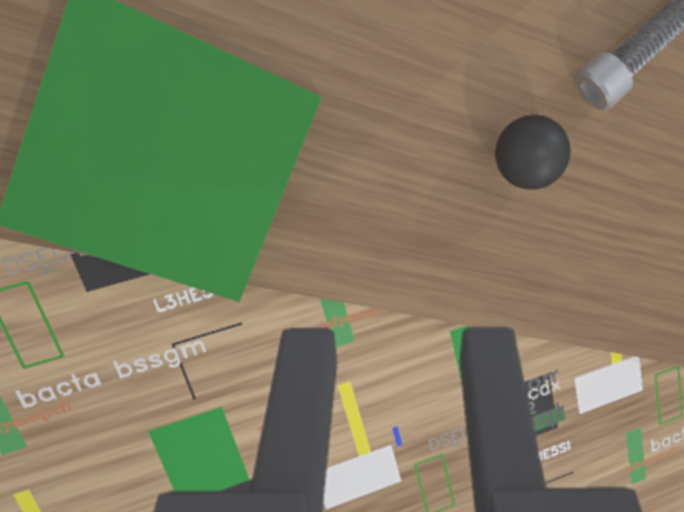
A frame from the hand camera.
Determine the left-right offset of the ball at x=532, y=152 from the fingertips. Right: 0.062 meters
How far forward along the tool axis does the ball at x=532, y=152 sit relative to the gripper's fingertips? 0.157 meters
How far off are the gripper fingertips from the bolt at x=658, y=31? 0.249 meters
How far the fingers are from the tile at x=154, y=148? 0.184 meters
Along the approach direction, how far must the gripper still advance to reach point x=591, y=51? 0.218 meters
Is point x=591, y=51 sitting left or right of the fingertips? Right
